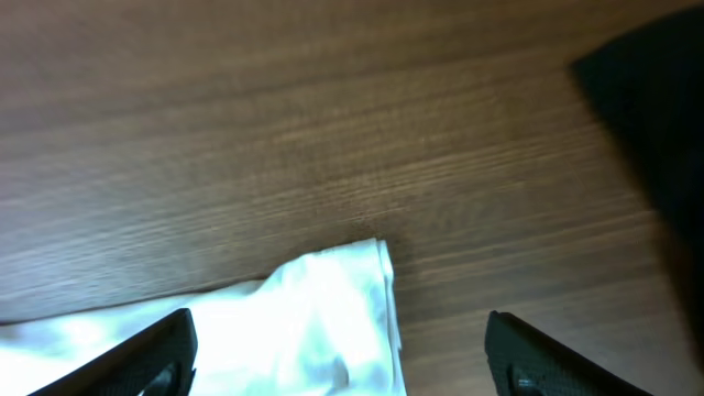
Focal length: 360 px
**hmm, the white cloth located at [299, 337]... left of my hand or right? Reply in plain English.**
Aligning the TCP with the white cloth requires a shift to the left.

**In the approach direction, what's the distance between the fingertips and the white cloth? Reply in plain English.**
The axial distance from the jaws to the white cloth is 2 inches.

